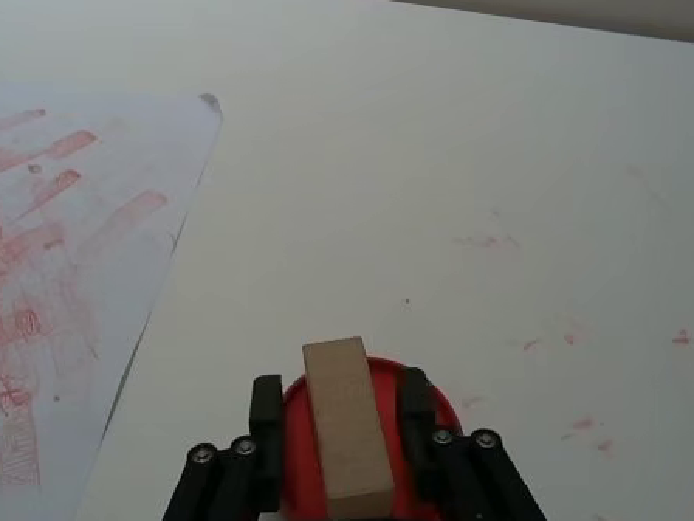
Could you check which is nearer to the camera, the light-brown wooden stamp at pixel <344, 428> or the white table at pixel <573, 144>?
The light-brown wooden stamp

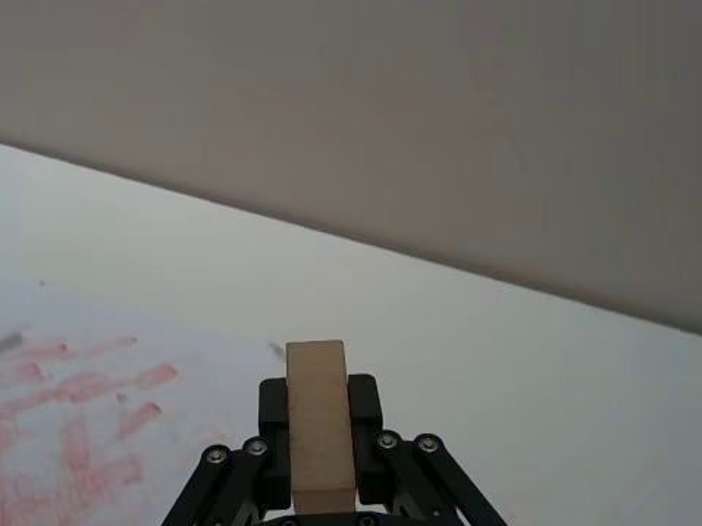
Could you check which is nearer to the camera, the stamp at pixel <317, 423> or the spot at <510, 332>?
The stamp at pixel <317, 423>

